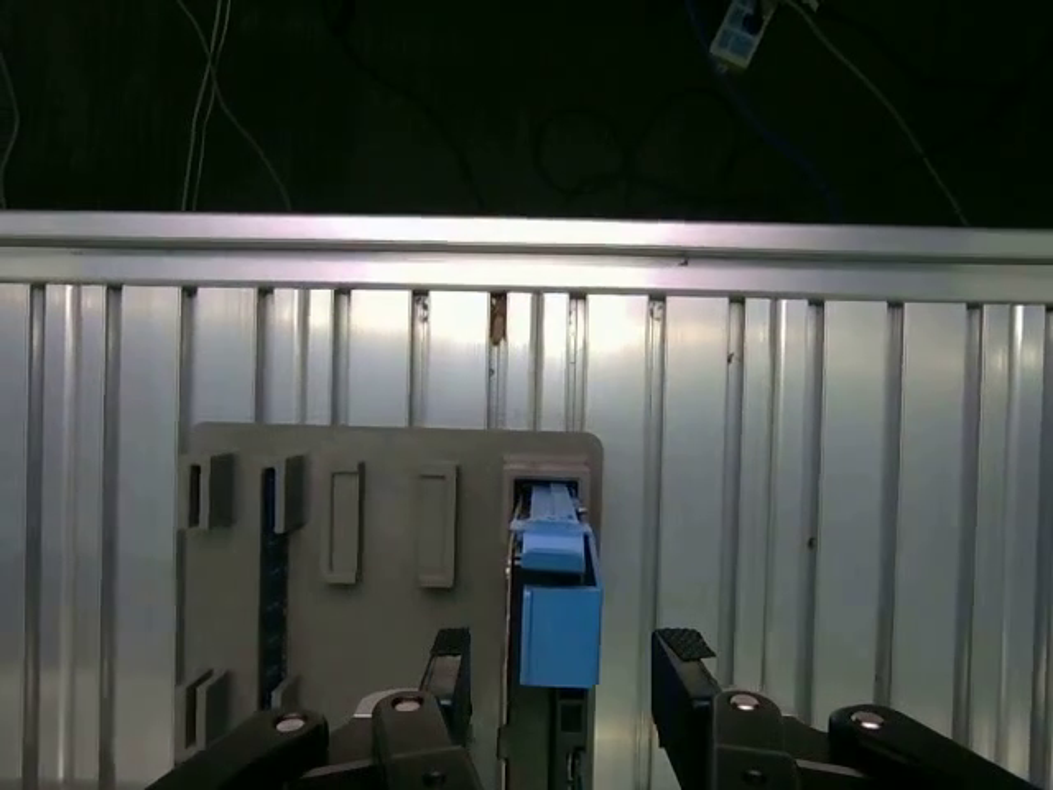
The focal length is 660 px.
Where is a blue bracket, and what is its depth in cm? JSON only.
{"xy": [561, 618], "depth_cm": 17.0}
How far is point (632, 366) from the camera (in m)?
0.331
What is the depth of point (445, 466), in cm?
31.3
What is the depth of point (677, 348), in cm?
33.0
